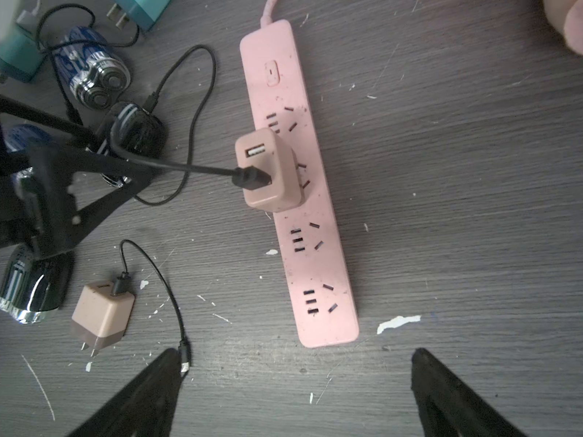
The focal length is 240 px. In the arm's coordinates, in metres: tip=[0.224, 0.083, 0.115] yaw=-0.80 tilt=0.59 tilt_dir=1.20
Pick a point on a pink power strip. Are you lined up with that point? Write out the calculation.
Pink power strip: at (305, 226)
Going straight down, the gripper lands at: (335, 306)
Offset right in the image ≈ -0.023 m
Offset up in the image ≈ 0.051 m
Image right, in the arm's axes = (cos(yaw), sin(yaw)) = (cos(-0.80), sin(-0.80)) = (0.697, -0.717)
Image up, in the arm's axes = (-sin(yaw), cos(yaw)) = (0.717, 0.697)
Move = offset right · image right + offset up · image up = -0.023 · (0.697, -0.717) + 0.051 · (0.717, 0.697) = (0.021, 0.052) m
Target = tip + move = (0.224, 0.083) + (0.021, 0.052) = (0.245, 0.135) m
Length of the move = √(0.021² + 0.052²) = 0.056 m
Lined up (within 0.02 m)? 0.056 ≥ 0.02, so no
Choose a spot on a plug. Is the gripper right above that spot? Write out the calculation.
Plug: at (103, 310)
Going straight down, the gripper lands at: (335, 306)
Offset right in the image ≈ -0.211 m
Offset up in the image ≈ -0.019 m
Image right, in the arm's axes = (cos(yaw), sin(yaw)) = (cos(-0.80), sin(-0.80)) = (0.697, -0.717)
Image up, in the arm's axes = (-sin(yaw), cos(yaw)) = (0.717, 0.697)
Move = offset right · image right + offset up · image up = -0.211 · (0.697, -0.717) + (-0.019) · (0.717, 0.697) = (-0.161, 0.138) m
Target = tip + move = (0.224, 0.083) + (-0.161, 0.138) = (0.063, 0.221) m
Length of the move = √((-0.161)² + 0.138²) = 0.212 m
Lined up (within 0.02 m)? 0.212 ≥ 0.02, so no
